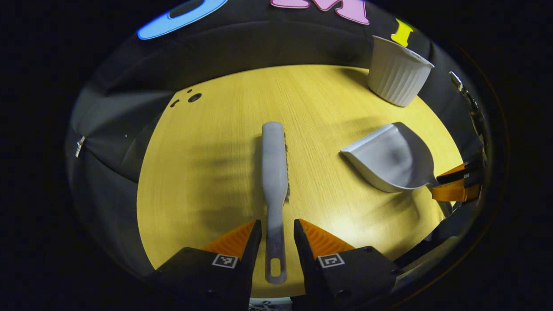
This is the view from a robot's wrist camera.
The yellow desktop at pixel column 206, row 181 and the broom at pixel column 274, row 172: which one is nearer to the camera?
broom
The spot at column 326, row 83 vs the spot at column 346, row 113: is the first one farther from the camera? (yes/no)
yes
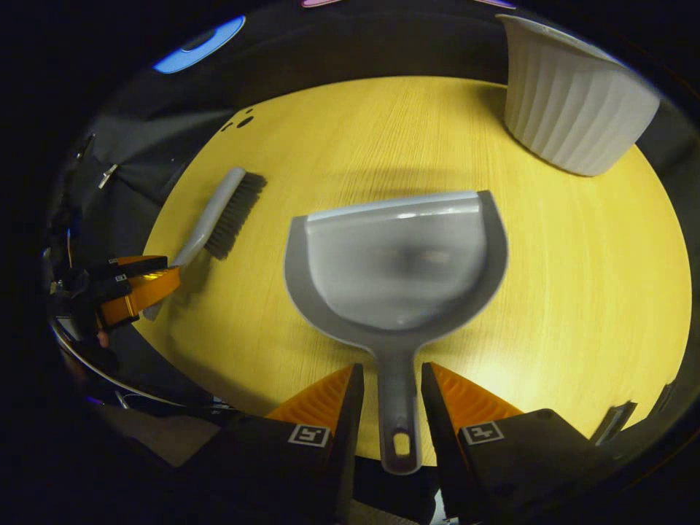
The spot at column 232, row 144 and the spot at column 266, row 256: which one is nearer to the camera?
spot at column 266, row 256
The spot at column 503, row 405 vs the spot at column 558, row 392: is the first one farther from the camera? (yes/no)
no
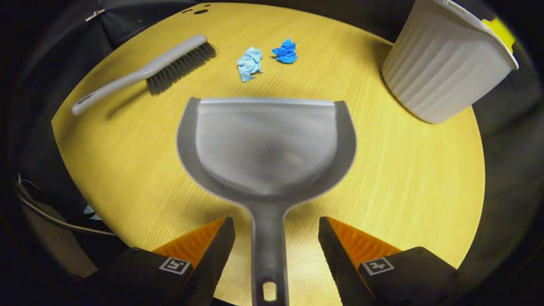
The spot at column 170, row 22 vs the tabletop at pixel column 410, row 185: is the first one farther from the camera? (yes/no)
yes
